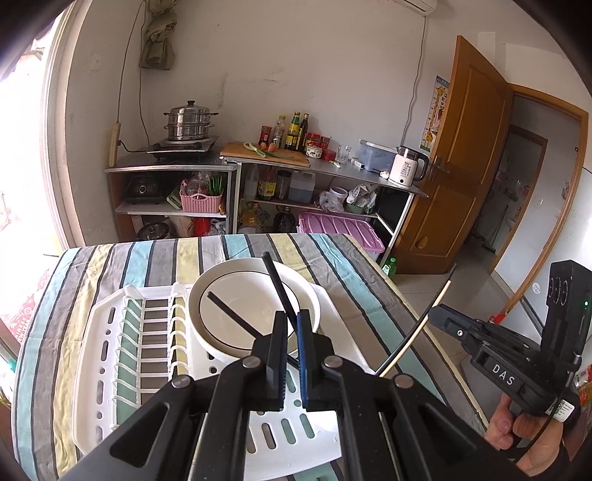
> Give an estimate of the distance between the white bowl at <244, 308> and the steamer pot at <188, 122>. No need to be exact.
Around 111 cm.
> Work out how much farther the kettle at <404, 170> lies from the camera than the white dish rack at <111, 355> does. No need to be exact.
Looks like 90 cm.
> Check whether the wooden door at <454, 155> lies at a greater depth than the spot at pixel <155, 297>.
yes
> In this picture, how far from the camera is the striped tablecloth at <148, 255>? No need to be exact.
The camera is 39 cm from the striped tablecloth at <148, 255>.
